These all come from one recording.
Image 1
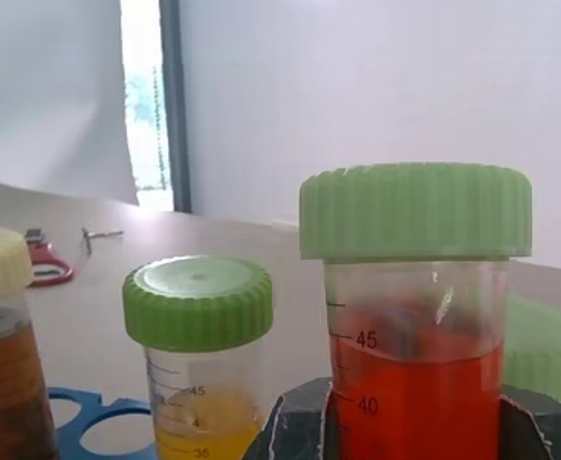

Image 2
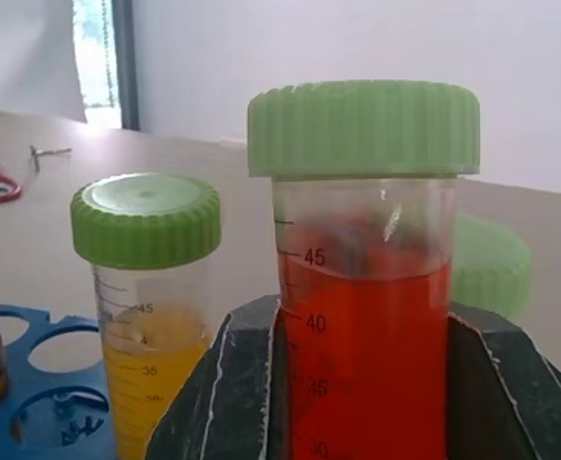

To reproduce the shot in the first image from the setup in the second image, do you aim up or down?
Up.

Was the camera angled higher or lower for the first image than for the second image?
Higher.

